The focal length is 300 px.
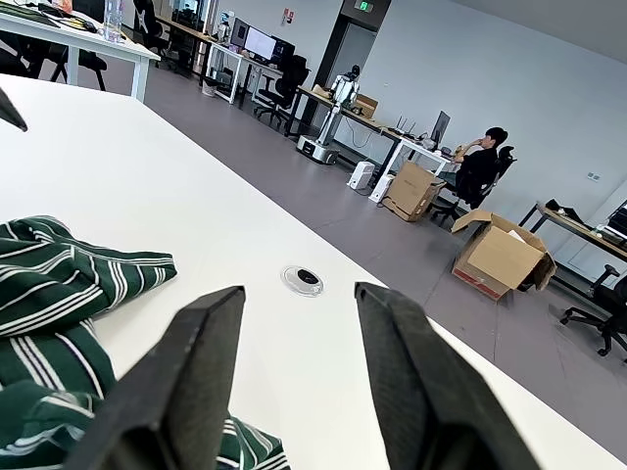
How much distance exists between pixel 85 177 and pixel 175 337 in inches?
17.01

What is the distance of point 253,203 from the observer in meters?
0.52

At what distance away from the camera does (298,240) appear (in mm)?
472

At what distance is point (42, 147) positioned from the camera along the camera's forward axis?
0.40 meters

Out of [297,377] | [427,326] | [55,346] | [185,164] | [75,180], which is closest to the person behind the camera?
[427,326]

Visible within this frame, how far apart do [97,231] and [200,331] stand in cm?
32.2

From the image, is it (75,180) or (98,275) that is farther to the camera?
(75,180)

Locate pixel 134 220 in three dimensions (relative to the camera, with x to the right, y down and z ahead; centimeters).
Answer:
(-21.1, -4.1, 35.7)

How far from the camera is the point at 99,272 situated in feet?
0.79

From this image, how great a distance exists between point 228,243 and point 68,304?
203 mm

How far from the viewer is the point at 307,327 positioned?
1.060 ft

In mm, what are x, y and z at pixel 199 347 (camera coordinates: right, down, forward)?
(-25, 20, 66)

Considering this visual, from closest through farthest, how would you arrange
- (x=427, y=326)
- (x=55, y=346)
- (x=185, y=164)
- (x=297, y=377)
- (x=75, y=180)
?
1. (x=427, y=326)
2. (x=55, y=346)
3. (x=297, y=377)
4. (x=75, y=180)
5. (x=185, y=164)

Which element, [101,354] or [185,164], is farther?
[185,164]

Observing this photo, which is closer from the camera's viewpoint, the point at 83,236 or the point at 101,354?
the point at 101,354

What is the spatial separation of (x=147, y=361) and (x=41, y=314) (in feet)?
0.64

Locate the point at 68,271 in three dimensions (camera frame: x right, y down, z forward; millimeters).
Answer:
(-188, 13, 230)

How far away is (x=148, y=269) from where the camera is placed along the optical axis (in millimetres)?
275

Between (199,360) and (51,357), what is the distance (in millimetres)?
186

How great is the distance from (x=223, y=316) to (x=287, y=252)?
350mm

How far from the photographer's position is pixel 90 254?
0.26 m

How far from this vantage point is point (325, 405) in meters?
0.26

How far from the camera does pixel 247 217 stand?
46.8cm
